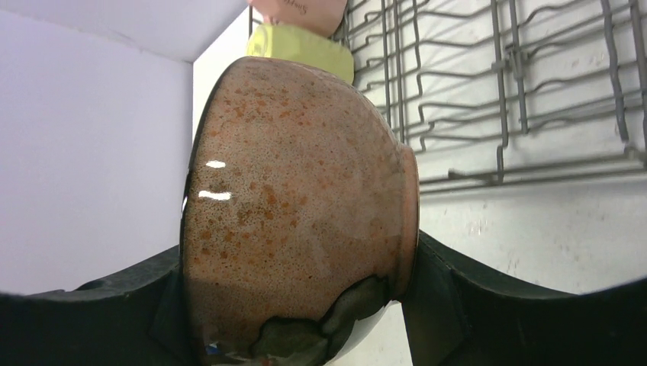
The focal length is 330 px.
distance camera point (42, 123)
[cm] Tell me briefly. Roughly 64.2 cm from the viewpoint.
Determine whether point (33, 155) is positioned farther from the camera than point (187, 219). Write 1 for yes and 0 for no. 1
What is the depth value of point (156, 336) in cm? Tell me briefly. Close to 7.5 cm.
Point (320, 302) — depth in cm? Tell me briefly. That's 8.9 cm.
